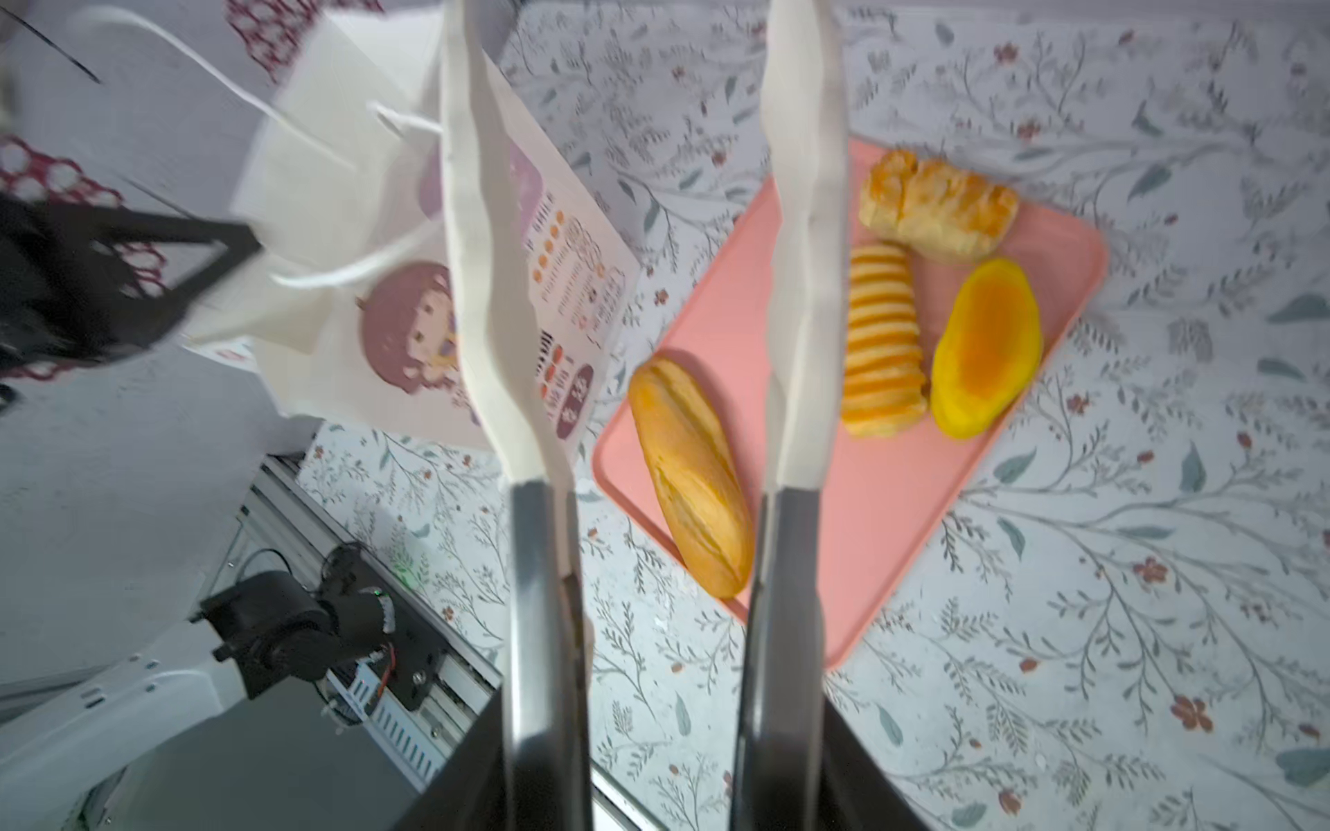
Operator: To place the braided pastry at the baguette, which direction across the image would it travel, left or right?
Robot: left
Operator: Is the baguette too wide to fit between gripper fingers that open to 4 inches? Reply YES or NO.
Robot: NO
Operator: For reaching the braided pastry, does the baguette go up or down in the picture?
Robot: up
